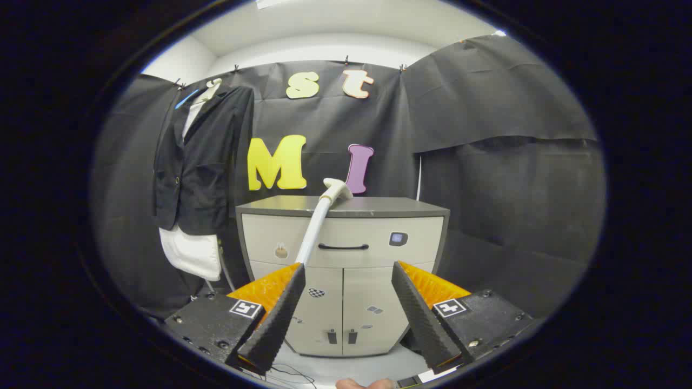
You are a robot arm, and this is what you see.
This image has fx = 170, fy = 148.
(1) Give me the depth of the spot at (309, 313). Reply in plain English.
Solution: The photo places the spot at (309, 313) at a depth of 40.1 cm.
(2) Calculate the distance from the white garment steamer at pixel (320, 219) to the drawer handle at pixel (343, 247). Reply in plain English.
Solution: The direct distance between the white garment steamer at pixel (320, 219) and the drawer handle at pixel (343, 247) works out to 9.5 cm.
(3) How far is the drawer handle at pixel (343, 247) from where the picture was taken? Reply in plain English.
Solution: The drawer handle at pixel (343, 247) appears at a camera distance of 37.3 cm.
